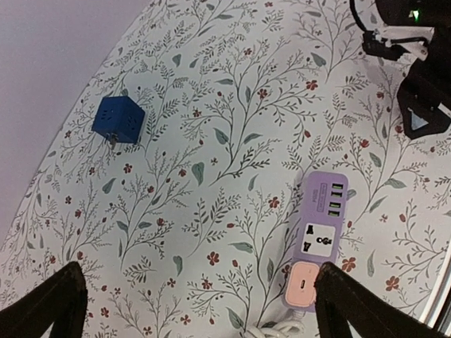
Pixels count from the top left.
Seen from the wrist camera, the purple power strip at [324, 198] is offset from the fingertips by 14 cm to the right.
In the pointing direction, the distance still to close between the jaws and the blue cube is 32 cm.
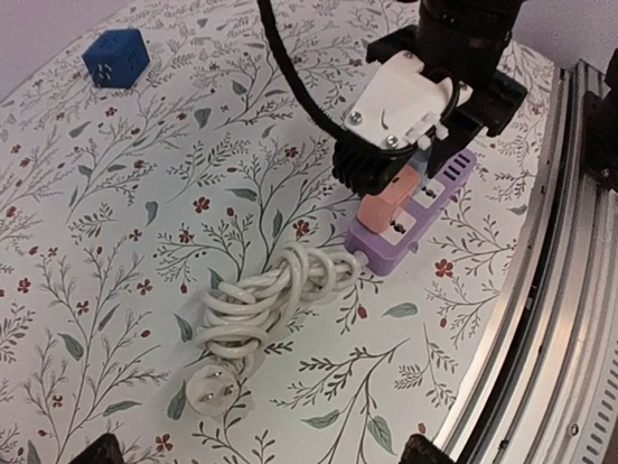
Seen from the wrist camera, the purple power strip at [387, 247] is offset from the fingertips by 10 cm to the right.
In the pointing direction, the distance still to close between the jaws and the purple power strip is 20 cm.
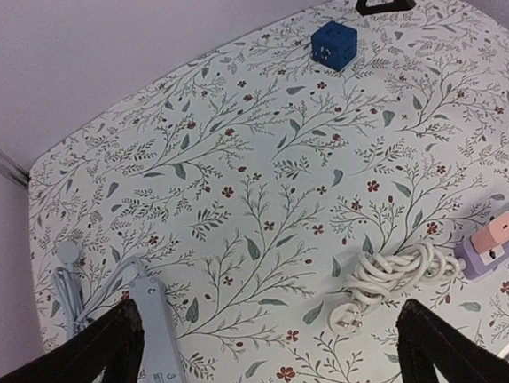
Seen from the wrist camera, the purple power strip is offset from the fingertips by 24 cm to the right.
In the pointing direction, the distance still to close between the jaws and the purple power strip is 14 cm.
